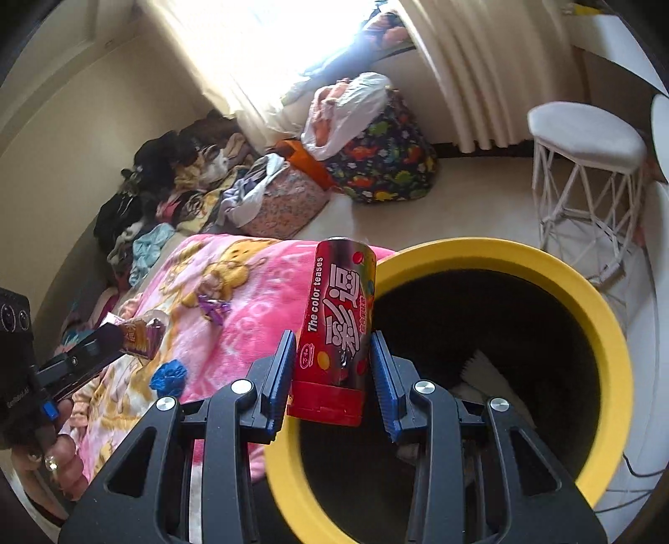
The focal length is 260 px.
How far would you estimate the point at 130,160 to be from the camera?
5.498 feet

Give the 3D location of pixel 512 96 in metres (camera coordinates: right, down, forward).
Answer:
(0.742, -0.737, 0.667)

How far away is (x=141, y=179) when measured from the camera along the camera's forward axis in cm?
135.4

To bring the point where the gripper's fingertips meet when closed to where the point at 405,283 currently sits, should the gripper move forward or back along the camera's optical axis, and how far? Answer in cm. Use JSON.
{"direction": "forward", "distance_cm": 9.6}

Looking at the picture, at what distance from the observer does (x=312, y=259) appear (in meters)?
0.342

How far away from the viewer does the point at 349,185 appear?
47.59 inches

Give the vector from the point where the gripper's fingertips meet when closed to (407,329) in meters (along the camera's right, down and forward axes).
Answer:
(0.073, 0.019, 0.120)

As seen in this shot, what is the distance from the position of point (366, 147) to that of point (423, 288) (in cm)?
91.0

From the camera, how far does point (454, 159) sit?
116.8 centimetres

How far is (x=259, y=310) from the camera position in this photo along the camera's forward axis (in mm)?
338

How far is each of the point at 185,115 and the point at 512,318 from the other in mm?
2950

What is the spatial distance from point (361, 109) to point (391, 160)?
0.843 ft

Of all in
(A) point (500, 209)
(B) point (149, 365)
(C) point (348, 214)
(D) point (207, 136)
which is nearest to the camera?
(B) point (149, 365)

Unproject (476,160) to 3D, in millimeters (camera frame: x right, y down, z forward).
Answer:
(730, -584, 1069)

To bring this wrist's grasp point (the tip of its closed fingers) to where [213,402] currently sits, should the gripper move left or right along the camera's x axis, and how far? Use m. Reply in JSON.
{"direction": "left", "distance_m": 0.039}

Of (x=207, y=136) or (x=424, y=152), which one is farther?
(x=207, y=136)

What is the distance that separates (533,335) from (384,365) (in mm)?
185

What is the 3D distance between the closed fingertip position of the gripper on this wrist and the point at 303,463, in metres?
0.111

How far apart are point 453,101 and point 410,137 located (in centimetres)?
26.8

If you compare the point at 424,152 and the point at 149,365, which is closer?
the point at 149,365

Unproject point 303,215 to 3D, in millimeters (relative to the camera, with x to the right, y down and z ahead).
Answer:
(-173, -347, 1482)

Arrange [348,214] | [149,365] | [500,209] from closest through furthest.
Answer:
[149,365], [500,209], [348,214]

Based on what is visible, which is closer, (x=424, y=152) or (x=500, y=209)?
(x=500, y=209)

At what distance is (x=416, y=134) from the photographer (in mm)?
1005

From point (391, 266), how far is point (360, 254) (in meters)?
0.106

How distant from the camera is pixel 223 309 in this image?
359mm

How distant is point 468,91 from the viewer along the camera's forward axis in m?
0.734
